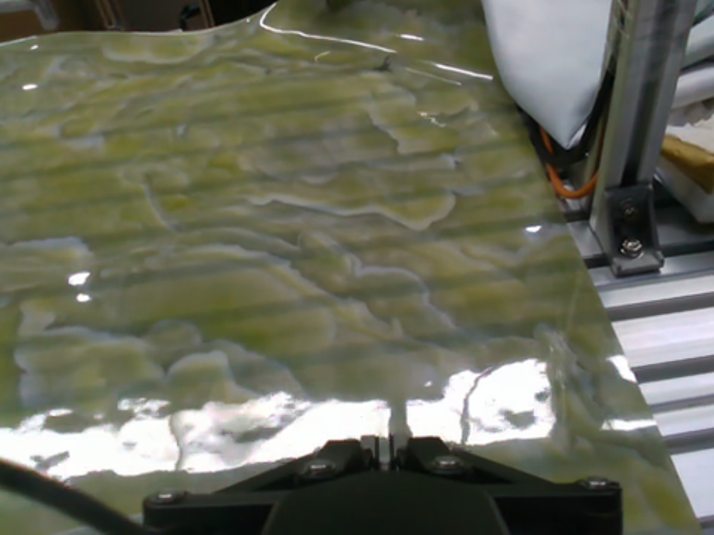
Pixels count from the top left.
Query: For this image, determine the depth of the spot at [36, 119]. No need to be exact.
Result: 0.56 metres
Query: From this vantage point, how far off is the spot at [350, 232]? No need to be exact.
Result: 0.43 metres
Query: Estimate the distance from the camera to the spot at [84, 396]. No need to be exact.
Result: 0.37 metres
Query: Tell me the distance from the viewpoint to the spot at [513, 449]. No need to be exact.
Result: 0.32 metres
